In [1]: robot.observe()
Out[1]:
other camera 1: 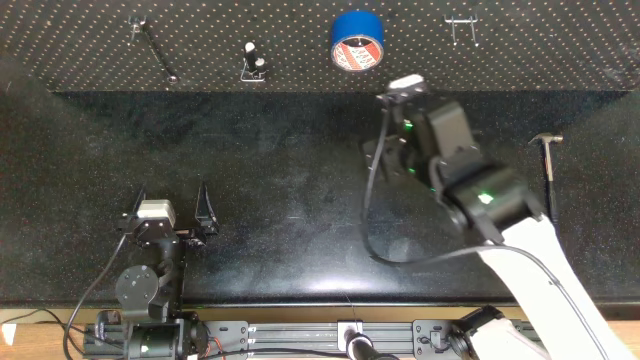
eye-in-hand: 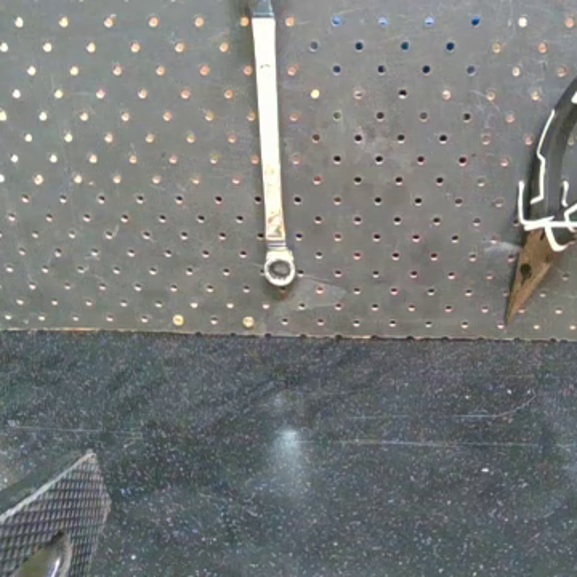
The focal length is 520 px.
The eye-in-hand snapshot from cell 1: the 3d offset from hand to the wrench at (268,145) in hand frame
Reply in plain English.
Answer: That's 0.060 m left, 0.012 m up and 0.246 m forward.
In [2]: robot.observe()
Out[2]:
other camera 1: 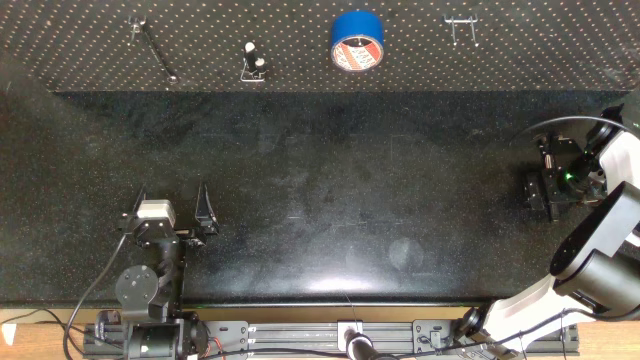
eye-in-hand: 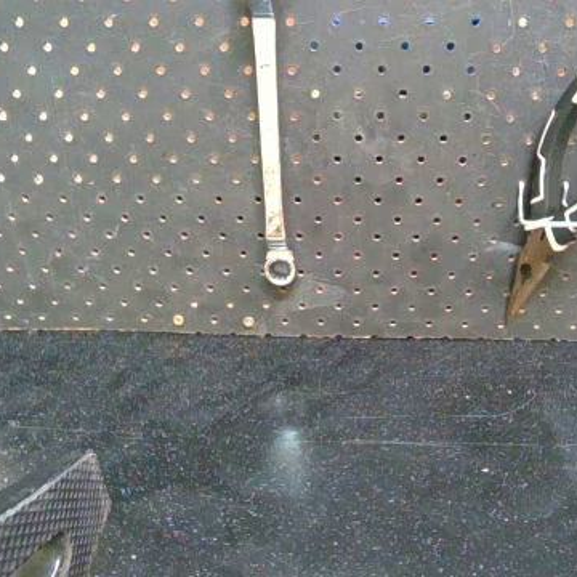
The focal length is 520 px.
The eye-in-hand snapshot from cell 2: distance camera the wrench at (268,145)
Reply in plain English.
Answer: I'd estimate 0.314 m.
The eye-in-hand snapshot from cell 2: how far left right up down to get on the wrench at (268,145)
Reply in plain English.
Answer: The move is 0.060 m left and 0.012 m up.
